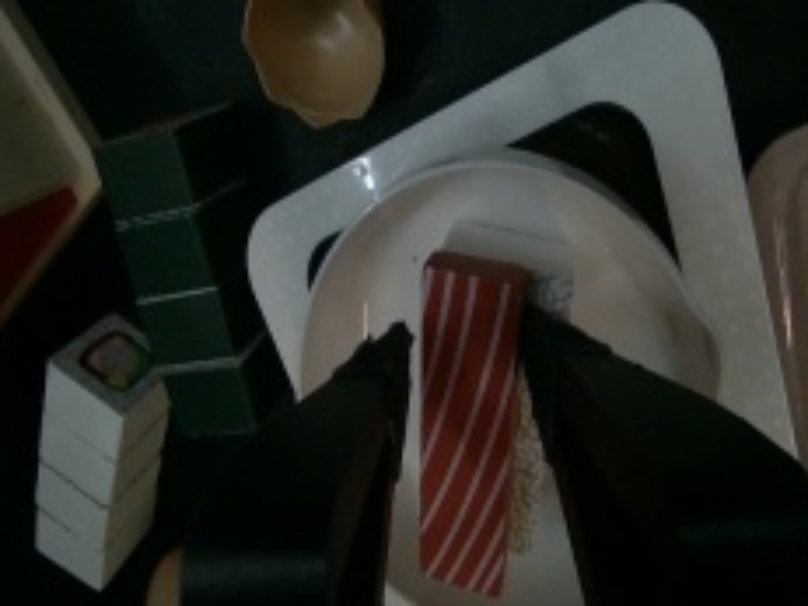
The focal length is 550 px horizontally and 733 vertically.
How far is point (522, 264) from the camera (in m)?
0.140
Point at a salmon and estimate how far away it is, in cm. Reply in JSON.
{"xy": [477, 432], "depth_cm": 14.2}
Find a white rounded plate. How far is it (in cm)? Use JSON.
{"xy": [634, 310], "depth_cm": 14.7}
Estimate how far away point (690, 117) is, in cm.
13.9
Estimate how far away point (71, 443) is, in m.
0.228
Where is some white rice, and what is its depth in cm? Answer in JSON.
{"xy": [550, 271], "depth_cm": 13.9}
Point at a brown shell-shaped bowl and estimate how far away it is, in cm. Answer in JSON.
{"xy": [313, 26], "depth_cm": 17.8}
